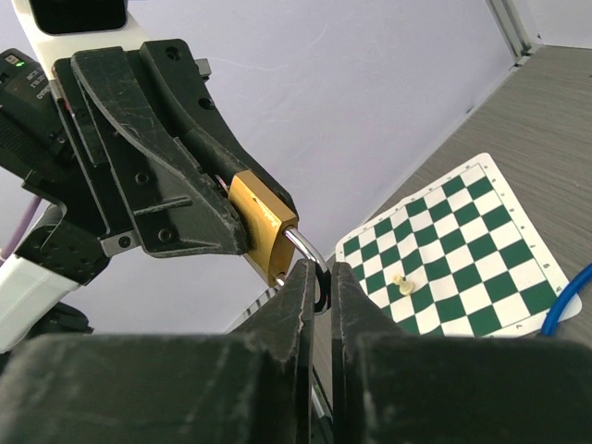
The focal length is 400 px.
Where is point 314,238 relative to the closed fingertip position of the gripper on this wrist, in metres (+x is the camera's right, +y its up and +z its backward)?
(0.032, -0.018, -0.719)

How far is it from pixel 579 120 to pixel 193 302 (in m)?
0.773

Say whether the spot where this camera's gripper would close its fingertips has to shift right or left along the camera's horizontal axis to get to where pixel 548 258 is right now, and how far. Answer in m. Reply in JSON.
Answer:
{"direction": "right", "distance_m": 0.314}

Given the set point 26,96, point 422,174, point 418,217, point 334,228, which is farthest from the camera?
point 334,228

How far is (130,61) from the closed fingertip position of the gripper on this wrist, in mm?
141

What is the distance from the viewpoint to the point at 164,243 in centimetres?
20.3

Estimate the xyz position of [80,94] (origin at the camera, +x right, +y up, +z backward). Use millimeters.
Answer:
(-99, 59, -194)

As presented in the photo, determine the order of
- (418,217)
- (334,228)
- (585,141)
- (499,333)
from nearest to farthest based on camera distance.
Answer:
(499,333), (585,141), (418,217), (334,228)

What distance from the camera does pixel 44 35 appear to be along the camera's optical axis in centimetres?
20.6

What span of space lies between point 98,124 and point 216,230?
3.22 inches

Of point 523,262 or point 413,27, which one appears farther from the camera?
point 413,27

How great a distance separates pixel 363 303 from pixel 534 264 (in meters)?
0.495

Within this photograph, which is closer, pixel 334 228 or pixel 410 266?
pixel 410 266

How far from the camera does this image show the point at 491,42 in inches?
30.64

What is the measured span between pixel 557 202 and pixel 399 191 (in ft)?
0.980

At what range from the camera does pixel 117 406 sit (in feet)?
0.105

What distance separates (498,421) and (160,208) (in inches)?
7.36

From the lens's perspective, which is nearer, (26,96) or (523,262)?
(26,96)

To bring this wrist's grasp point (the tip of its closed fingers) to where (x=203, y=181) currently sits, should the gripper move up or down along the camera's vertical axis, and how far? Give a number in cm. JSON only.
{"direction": "up", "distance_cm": 3.3}

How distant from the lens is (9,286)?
1.250 feet

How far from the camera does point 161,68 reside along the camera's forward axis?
7.73 inches

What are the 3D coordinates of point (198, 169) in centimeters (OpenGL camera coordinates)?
(-4.0, 2.1, -16.8)

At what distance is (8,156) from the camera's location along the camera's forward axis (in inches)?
10.46

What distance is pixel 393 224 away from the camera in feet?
2.390

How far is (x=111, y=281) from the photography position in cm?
78.5

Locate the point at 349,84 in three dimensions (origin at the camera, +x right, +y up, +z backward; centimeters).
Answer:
(10.0, 25.7, -74.1)
